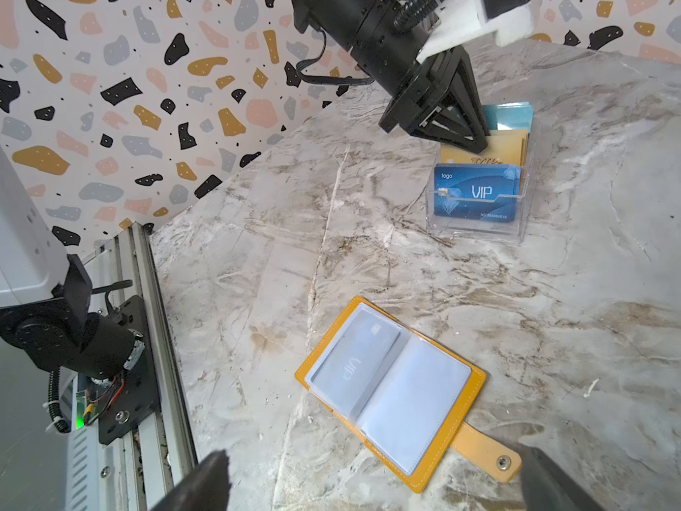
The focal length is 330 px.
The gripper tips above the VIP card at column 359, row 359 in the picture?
no
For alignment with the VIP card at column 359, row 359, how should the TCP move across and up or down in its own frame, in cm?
1.2 cm to the left / 12.1 cm down
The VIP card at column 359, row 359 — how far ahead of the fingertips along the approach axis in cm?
19.0 cm
